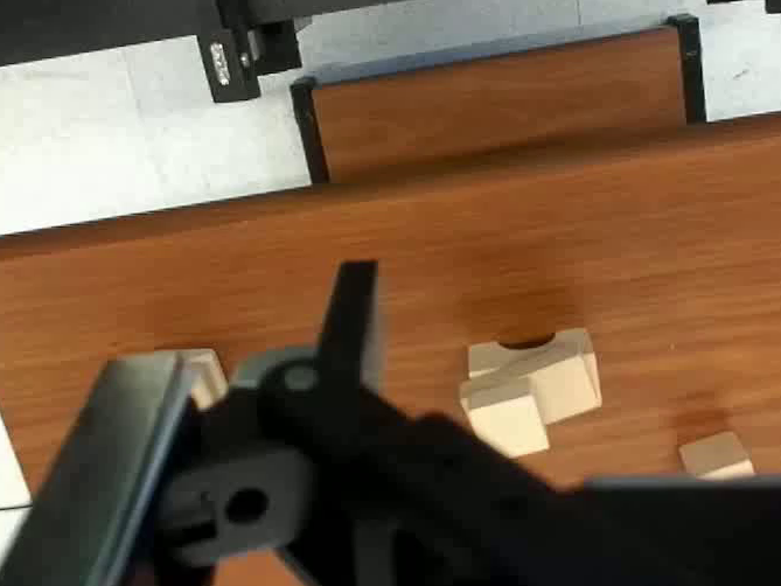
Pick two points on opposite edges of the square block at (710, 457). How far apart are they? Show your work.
Physical size ≈ 3.4 cm
Edges: (682, 463), (746, 451)
Apparent size = √((746 − 682)² + (463 − 451)²) = 65 px
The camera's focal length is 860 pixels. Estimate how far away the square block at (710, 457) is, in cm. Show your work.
Distance = focal length × physical size / apparent size = 860 × 3.4 / 65 = 45.0 cm
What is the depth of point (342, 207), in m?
0.422
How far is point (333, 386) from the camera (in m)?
0.112
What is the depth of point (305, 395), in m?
0.111
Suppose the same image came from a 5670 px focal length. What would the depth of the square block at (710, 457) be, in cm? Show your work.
Distance = focal length × physical size / apparent size = 5670 × 3.4 / 65 = 296.6 cm
